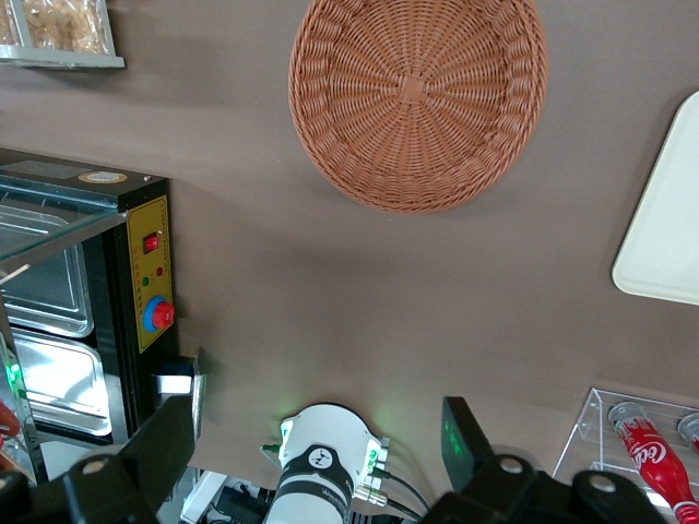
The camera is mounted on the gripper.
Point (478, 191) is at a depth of 20.3in.
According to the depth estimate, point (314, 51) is 19.9in from the camera.
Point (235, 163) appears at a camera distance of 24.1in.
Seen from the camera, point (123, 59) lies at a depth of 22.8in.
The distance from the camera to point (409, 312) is 26.0in.
